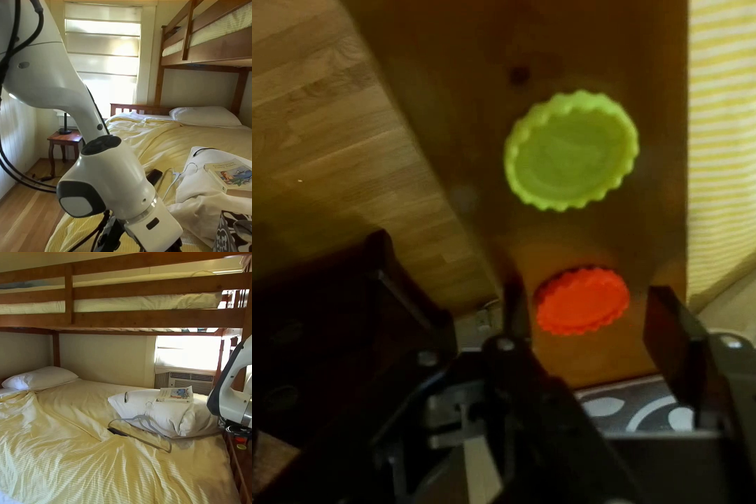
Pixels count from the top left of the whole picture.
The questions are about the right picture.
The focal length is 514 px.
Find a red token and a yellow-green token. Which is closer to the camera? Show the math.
Red token: at (582, 300), depth ~ 17.0 cm
Yellow-green token: at (572, 150), depth ~ 12.3 cm
Comparison: 12.3 < 17.0
Closer: yellow-green token
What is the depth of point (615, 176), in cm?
13.1
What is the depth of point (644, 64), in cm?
11.4
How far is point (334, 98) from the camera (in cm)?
102.2
